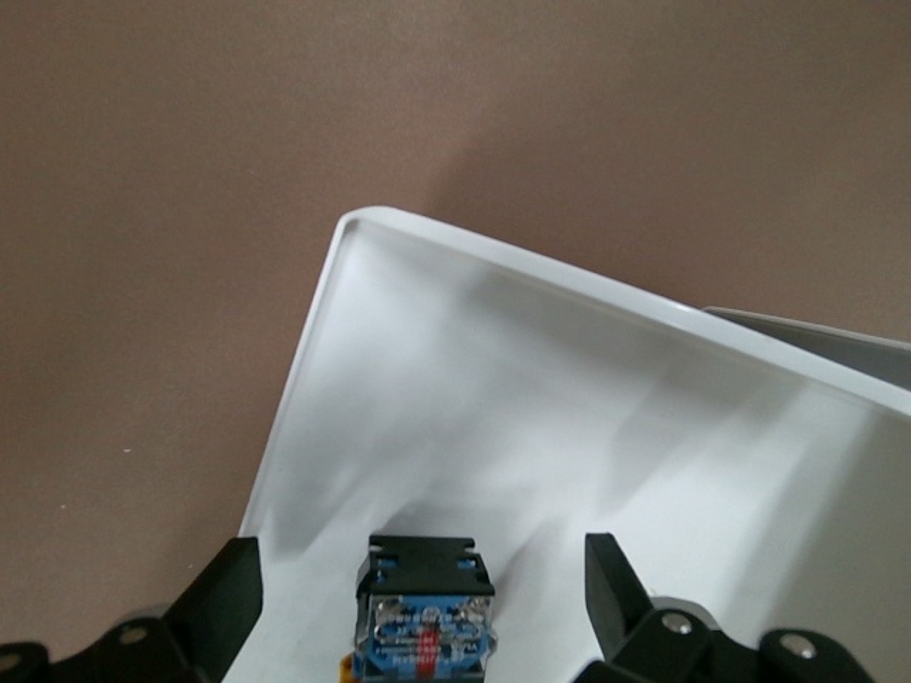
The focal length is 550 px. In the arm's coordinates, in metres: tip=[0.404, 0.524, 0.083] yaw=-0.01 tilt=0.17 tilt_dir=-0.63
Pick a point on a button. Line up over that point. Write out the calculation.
Button: at (429, 613)
Where the gripper would land: (422, 544)
Offset right in the picture: about -0.001 m
Offset up in the picture: about -0.002 m
Picture right, in the arm's axes = (cos(yaw), sin(yaw)) = (cos(-0.01), sin(-0.01)) = (1.000, -0.010)
Picture up, in the arm's axes = (-sin(yaw), cos(yaw)) = (0.010, 1.000)
Move = offset right * picture right + offset up * picture up = -0.001 * (1.000, -0.010) + (-0.002) * (0.010, 1.000) = (-0.001, -0.002) m
Goal = tip + move = (0.404, 0.524) + (-0.001, -0.002) = (0.403, 0.522) m
Length of the move = sqrt((-0.001)^2 + (-0.002)^2) = 0.002 m
Already lined up (within 0.02 m)? 0.002 < 0.02, so yes
